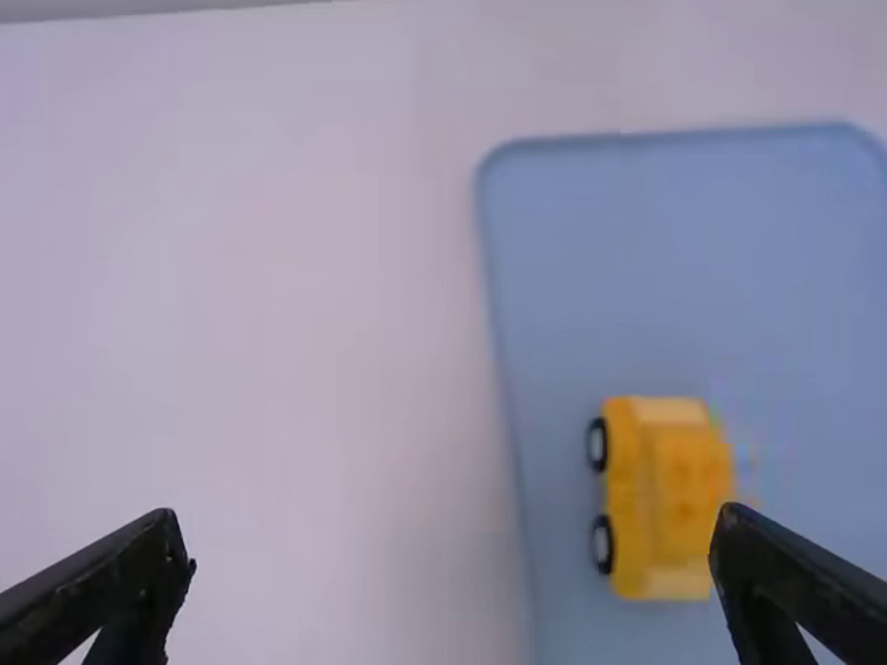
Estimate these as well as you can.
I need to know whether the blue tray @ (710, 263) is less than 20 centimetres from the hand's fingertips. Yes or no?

no

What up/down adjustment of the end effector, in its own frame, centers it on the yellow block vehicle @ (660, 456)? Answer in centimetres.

Shift 7.6 centimetres down.

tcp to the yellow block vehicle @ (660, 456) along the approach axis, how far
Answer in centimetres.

Approximately 12.0 centimetres.

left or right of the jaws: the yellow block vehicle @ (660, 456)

The yellow block vehicle @ (660, 456)? right.

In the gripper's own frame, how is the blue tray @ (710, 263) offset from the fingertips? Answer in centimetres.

The gripper should go 15.9 centimetres right, 3.0 centimetres down and 24.6 centimetres forward.

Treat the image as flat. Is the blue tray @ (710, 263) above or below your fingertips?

In the image, the blue tray @ (710, 263) is above the fingertips.

